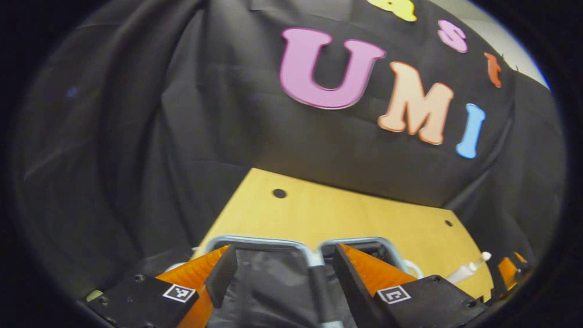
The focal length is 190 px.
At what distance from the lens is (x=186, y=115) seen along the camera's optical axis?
59.9 cm

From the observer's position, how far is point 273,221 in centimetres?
48.8

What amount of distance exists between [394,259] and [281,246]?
0.908 feet

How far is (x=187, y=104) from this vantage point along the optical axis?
22.74 inches

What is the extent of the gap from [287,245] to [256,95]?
515 mm

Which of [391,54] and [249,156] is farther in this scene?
[249,156]

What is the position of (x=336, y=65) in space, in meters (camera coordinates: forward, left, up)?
(0.488, -0.139, 0.343)

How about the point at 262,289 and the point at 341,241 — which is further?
the point at 341,241

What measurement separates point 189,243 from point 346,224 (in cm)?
79.2

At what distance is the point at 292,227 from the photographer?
481 millimetres

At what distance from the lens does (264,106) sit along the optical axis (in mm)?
599

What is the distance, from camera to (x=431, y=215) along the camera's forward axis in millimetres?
648

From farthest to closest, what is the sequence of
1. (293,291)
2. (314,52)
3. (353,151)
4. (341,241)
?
1. (353,151)
2. (314,52)
3. (341,241)
4. (293,291)

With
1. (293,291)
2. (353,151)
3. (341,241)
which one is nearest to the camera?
(293,291)

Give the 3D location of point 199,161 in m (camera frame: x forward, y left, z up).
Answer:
(0.711, 0.382, 0.012)

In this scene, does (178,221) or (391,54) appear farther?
(178,221)

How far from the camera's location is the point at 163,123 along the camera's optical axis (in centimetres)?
56.8

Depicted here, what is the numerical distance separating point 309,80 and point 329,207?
0.469 metres

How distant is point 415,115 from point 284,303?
700 mm

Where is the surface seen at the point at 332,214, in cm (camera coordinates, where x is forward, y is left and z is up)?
(56.7, -13.2, -18.2)

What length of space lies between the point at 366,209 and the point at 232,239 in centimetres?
49.1

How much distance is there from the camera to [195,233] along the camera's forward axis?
0.863 meters

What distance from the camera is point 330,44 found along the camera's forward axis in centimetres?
45.6
